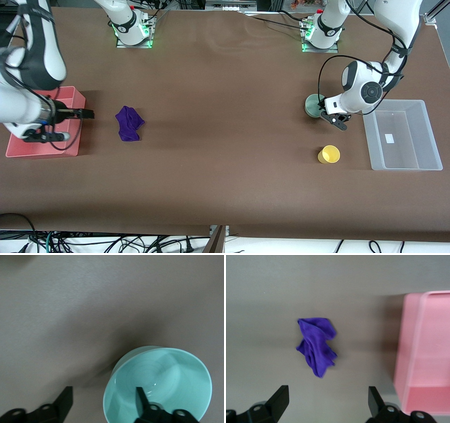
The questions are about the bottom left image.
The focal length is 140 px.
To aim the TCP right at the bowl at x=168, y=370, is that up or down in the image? up
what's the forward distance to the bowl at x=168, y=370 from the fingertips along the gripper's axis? 0.024m
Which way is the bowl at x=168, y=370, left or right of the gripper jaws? right
